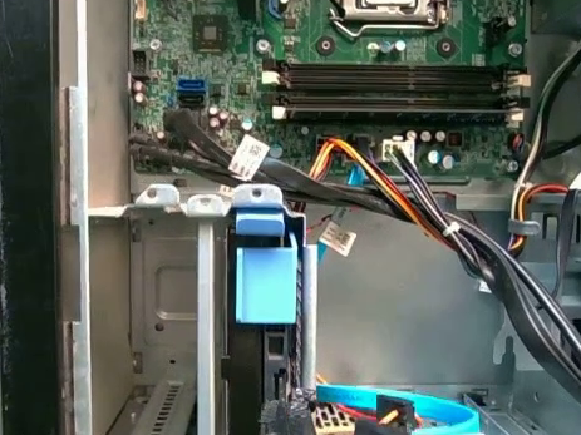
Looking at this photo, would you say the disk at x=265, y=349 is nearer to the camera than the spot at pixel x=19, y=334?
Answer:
No.
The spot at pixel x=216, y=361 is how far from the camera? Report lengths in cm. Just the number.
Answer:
17.9
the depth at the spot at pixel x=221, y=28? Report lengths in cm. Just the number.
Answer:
30.3
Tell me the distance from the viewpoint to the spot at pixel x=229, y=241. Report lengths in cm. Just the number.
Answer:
17.3
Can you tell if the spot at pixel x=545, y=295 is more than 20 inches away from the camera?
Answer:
No.
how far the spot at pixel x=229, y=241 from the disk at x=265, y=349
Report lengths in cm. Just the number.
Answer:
4.1
